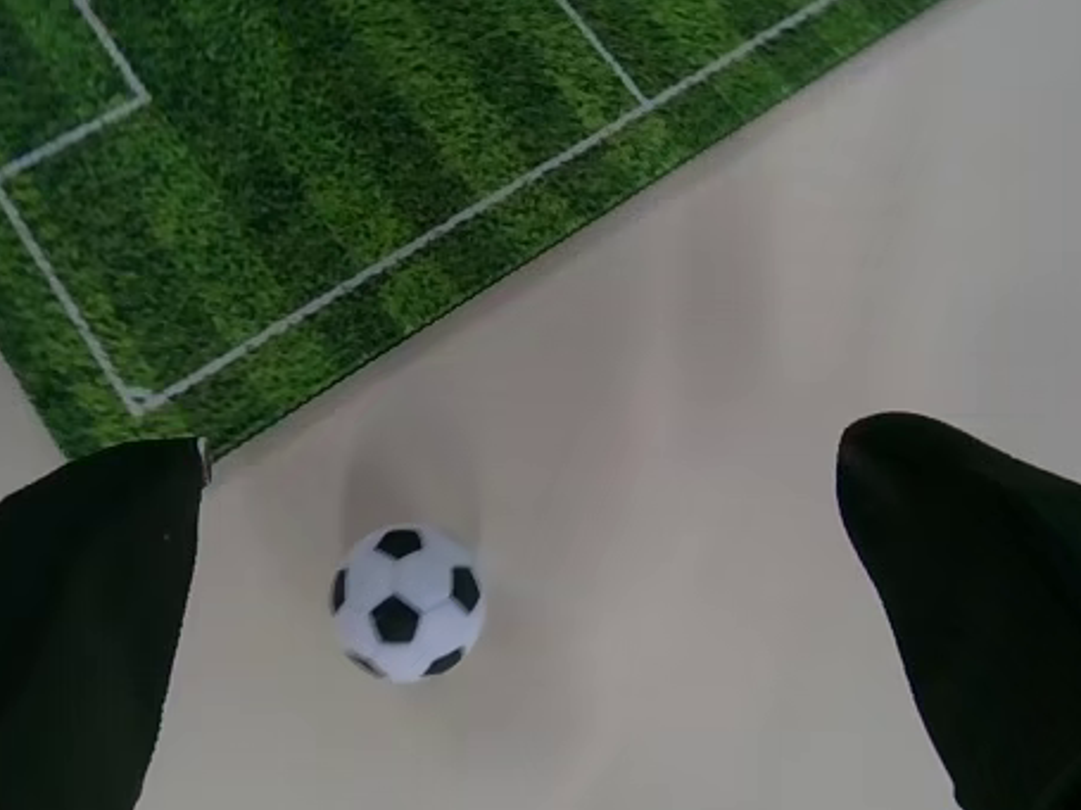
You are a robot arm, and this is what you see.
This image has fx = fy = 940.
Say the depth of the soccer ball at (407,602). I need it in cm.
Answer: 12.7 centimetres
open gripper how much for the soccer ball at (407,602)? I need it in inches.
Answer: 0.8 inches
